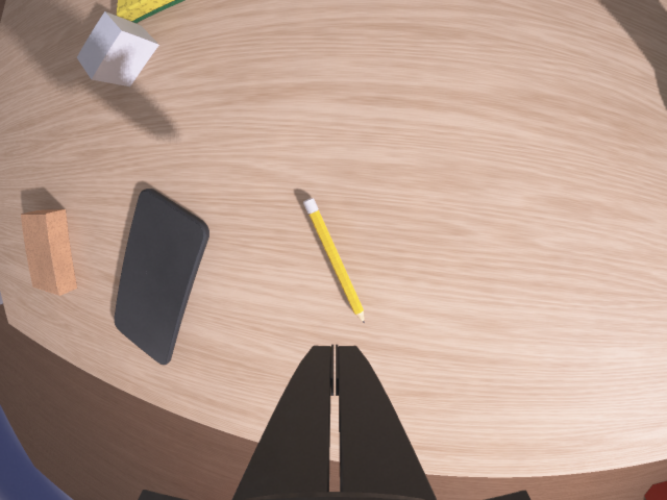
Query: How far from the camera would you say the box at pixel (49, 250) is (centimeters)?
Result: About 26.8 cm.
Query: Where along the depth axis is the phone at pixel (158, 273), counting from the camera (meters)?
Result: About 0.260 m.
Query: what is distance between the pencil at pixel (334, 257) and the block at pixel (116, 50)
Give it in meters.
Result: About 0.232 m.
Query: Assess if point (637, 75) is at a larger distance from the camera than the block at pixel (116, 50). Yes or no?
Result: No.
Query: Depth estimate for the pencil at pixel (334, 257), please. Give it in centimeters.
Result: About 22.4 cm.
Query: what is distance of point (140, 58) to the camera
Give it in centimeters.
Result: About 21.7 cm.
